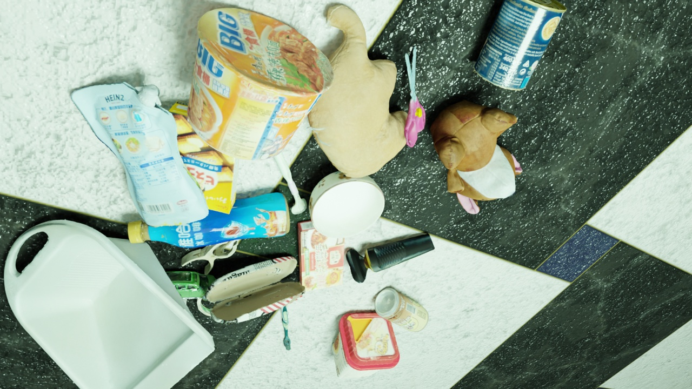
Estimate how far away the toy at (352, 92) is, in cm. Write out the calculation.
Edges: (331, 5), (368, 176)
Actual span ≈ 22.3 cm
Span in pixels = √((368 − 331)² + (176 − 5)²) = 175 px
Focal length ≈ 500 px
Depth = focal length × actual span / span in pixels = 500 × 22.3 / 175 = 63.7 cm
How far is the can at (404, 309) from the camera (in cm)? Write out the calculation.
Edges: (376, 295), (426, 325)
Actual span ≈ 11.6 cm
Span in pixels = √((426 − 376)² + (325 − 295)²) = 58 px
Depth = focal length × actual span / span in pixels = 500 × 11.6 / 58 = 100.0 cm
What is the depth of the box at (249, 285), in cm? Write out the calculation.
Edges: (209, 314), (300, 284)
Actual span ≈ 15.5 cm
Span in pixels = √((300 − 209)² + (314 − 284)²) = 96 px
Depth = focal length × actual span / span in pixels = 500 × 15.5 / 96 = 80.7 cm
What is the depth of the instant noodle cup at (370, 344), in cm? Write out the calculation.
Edges: (332, 347), (397, 347)
Actual span ≈ 13.3 cm
Span in pixels = 397 − 332 = 65 px
Depth = focal length × actual span / span in pixels = 500 × 13.3 / 65 = 102.3 cm
